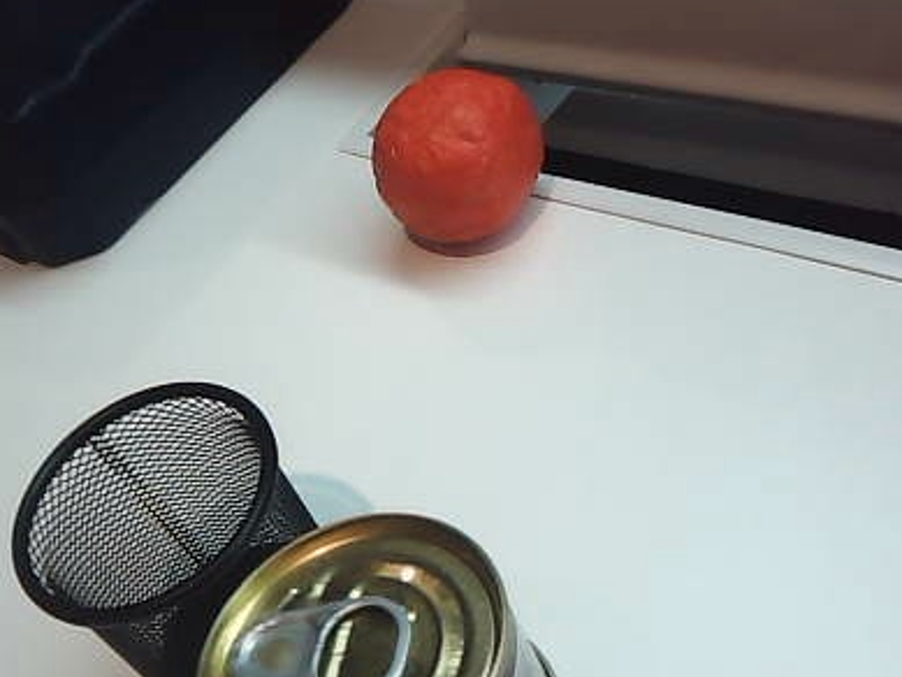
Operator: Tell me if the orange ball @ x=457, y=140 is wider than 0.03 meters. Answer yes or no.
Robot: Yes.
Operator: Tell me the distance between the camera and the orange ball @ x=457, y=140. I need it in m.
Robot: 0.435 meters.
